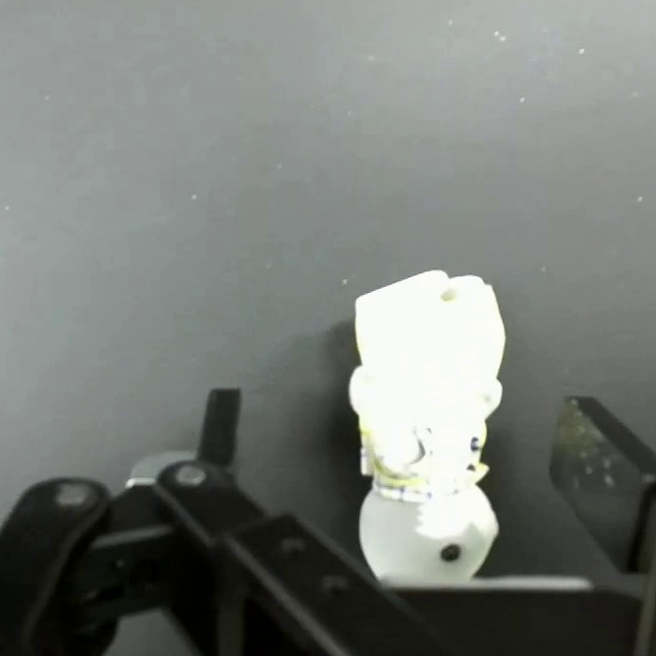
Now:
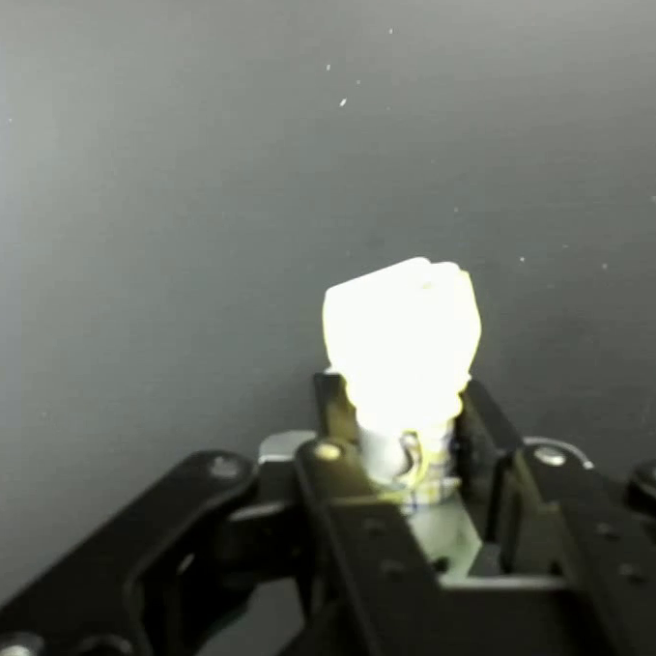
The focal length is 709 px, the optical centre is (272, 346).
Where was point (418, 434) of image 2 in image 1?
moved
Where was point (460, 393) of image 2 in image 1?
moved
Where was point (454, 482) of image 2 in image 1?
moved
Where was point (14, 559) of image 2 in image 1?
out of view
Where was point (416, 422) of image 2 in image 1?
moved
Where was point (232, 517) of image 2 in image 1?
on the gripper
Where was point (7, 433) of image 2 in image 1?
out of view
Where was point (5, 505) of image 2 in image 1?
out of view
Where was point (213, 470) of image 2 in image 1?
on the gripper
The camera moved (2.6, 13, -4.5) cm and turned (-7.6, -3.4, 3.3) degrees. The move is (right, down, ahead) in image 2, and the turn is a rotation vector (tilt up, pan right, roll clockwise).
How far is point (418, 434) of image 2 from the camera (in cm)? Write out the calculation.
In image 1: it moved, so can't triangulate
Estimated depth ≈ 17.0 cm
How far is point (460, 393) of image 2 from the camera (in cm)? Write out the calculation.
In image 1: it moved, so can't triangulate
Estimated depth ≈ 16.4 cm
